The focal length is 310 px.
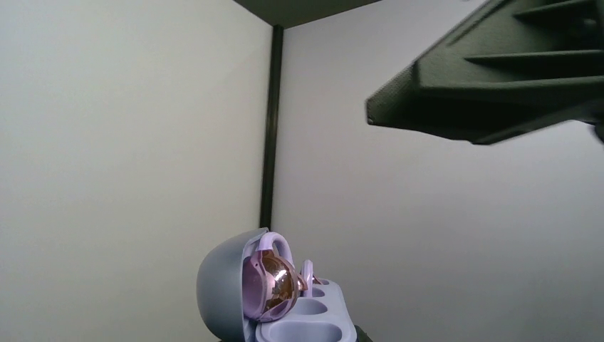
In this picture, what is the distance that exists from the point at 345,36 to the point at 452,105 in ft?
2.557

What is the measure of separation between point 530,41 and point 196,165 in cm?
73.3

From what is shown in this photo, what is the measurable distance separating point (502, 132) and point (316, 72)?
0.786 metres

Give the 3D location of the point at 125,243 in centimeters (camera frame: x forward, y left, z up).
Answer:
(63.5, 37.1, -14.4)

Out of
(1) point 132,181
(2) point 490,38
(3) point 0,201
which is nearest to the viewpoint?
(2) point 490,38

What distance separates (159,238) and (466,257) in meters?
0.661

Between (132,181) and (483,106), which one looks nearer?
(483,106)

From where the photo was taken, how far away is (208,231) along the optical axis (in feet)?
2.629

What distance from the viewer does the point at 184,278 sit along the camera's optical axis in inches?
29.41

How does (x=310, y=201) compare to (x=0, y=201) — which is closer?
(x=0, y=201)

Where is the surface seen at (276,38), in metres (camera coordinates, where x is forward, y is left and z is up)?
(0.959, 0.087, 0.417)

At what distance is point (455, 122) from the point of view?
0.469ft

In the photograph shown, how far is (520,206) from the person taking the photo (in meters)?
0.582

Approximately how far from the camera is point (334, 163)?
82.7 cm

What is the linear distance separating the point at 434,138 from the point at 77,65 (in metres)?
0.717

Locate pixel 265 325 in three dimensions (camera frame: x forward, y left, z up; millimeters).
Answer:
(78, 10, -38)

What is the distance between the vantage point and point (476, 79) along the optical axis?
11.9cm

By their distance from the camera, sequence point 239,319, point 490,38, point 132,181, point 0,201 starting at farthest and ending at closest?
1. point 132,181
2. point 0,201
3. point 490,38
4. point 239,319

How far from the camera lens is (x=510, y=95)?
120mm

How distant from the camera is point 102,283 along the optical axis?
60.2cm

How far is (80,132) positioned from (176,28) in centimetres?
31.5

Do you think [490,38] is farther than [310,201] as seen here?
No

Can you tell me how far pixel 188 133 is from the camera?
74.0cm
